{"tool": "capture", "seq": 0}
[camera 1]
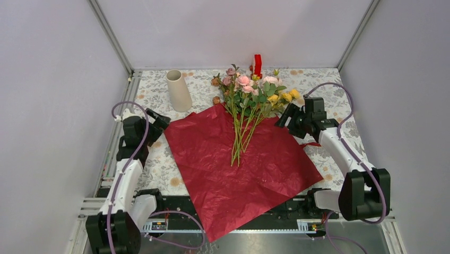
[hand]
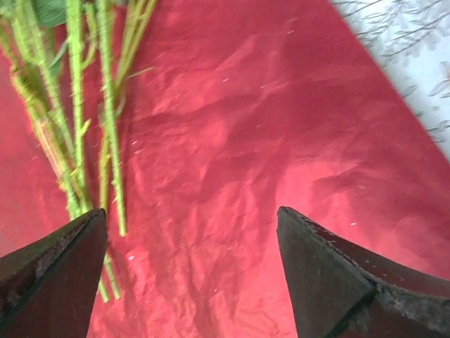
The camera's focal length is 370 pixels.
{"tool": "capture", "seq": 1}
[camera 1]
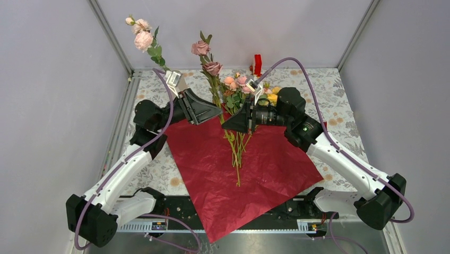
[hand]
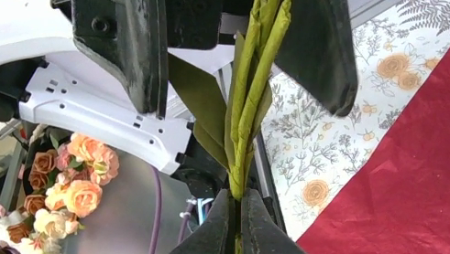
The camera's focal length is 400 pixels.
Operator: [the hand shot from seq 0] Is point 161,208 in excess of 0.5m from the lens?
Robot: no
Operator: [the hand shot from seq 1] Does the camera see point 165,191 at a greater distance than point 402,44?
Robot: yes
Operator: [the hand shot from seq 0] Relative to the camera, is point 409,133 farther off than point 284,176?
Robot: no
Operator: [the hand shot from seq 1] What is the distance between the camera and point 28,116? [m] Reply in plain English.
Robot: Its depth is about 0.457m.
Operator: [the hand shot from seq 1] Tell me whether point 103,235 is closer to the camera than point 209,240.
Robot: no
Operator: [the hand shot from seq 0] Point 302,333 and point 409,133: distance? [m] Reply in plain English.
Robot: It's about 0.133m.
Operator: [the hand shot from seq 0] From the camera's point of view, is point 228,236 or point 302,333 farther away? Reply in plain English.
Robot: Point 228,236, I'd say.
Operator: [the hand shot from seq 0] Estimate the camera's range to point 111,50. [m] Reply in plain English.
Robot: 0.236m from the camera.
